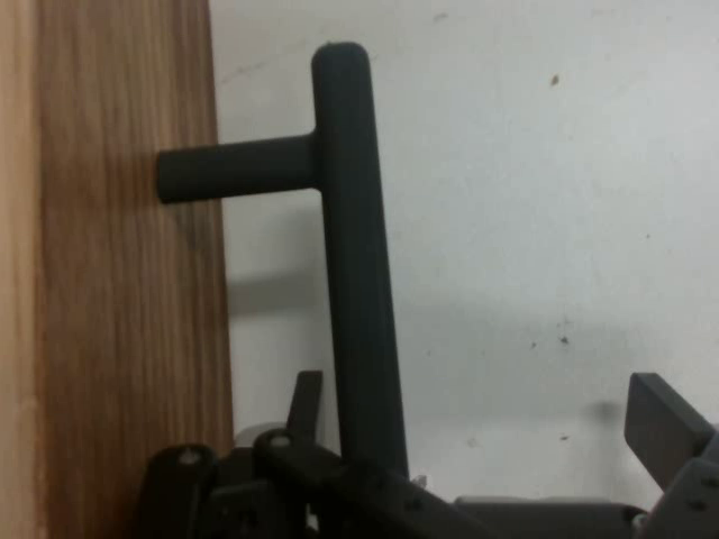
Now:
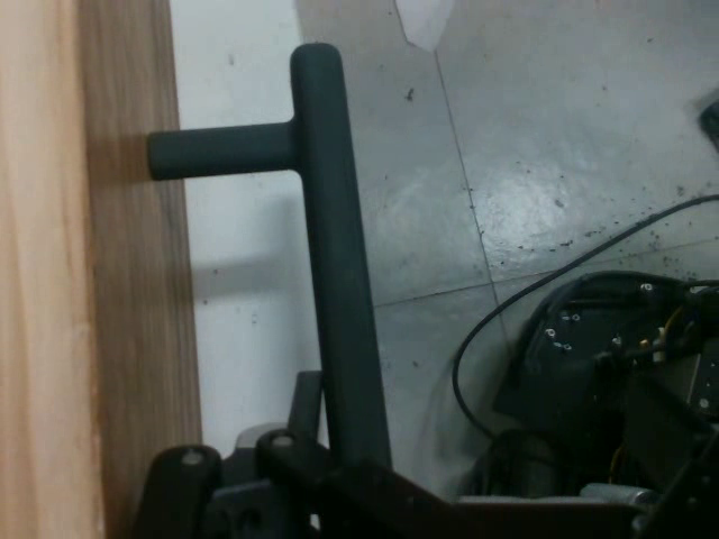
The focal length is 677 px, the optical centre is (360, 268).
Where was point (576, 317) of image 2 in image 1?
out of view
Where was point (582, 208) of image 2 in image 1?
out of view
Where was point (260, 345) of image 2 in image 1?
out of view
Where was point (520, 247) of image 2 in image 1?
out of view
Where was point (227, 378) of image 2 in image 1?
out of view
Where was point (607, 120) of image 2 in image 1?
out of view
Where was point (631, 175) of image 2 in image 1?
out of view
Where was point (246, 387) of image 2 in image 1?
out of view
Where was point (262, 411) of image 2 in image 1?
out of view
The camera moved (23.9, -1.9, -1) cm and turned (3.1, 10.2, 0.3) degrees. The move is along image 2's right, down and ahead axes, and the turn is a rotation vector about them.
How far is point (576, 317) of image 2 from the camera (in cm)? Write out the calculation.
Same point in image 1: out of view, so can't triangulate
Depth by eye ≈ 67.5 cm
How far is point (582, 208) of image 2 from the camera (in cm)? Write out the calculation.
Same point in image 1: out of view, so can't triangulate
Depth by eye ≈ 86.8 cm
